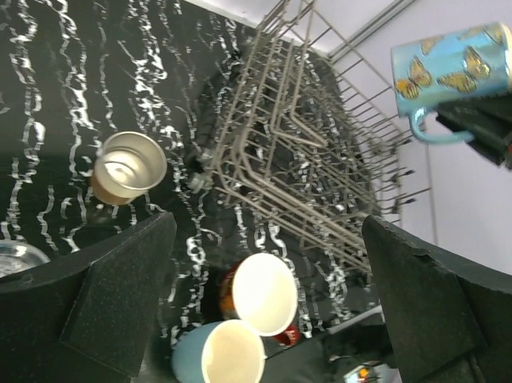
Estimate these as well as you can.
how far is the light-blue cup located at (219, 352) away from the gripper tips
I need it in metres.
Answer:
0.33 metres
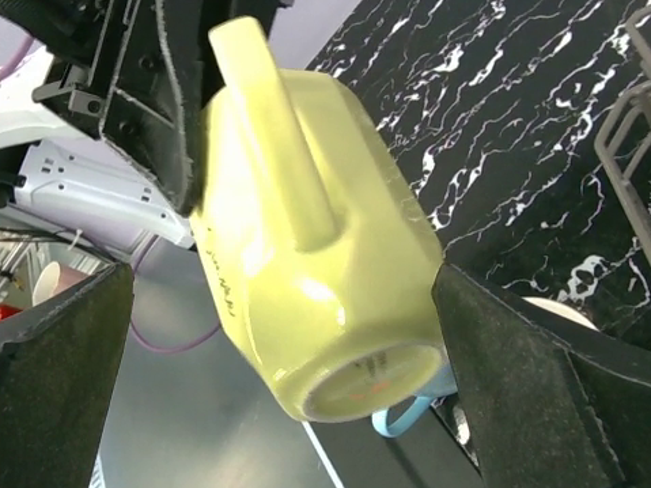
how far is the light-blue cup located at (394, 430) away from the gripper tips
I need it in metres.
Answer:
0.35 metres
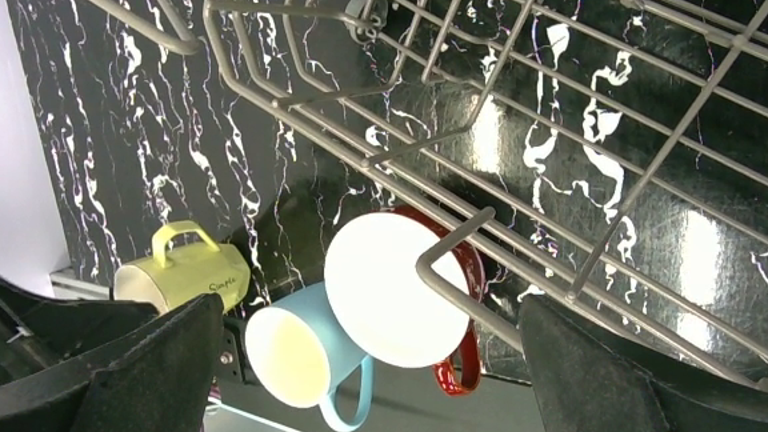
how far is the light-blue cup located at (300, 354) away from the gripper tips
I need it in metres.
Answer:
0.29 metres
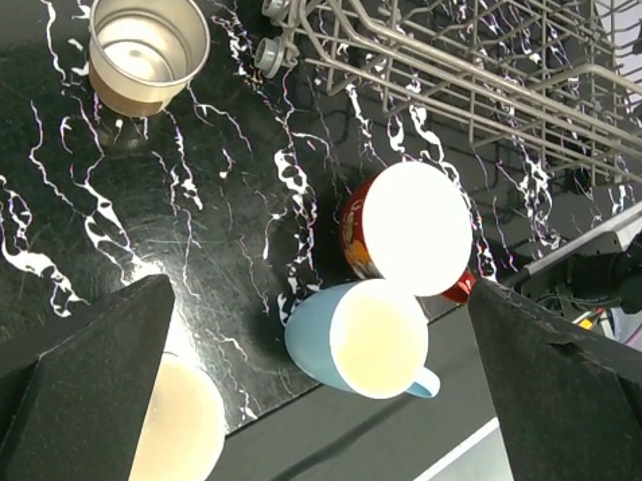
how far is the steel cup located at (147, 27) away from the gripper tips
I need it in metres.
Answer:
0.32 metres
